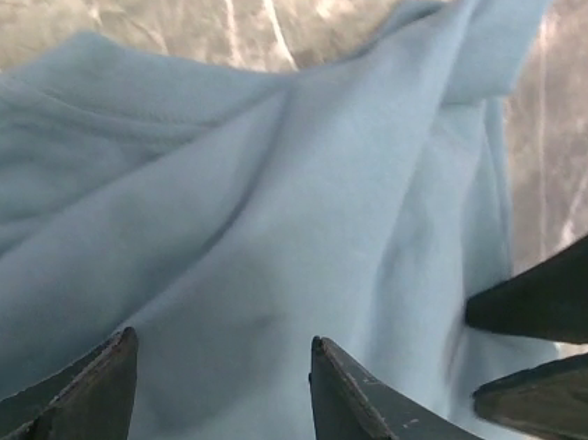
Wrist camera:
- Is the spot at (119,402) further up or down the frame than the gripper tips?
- Down.
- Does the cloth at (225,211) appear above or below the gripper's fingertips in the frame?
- Above.
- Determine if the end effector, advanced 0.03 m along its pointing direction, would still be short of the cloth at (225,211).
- Yes.
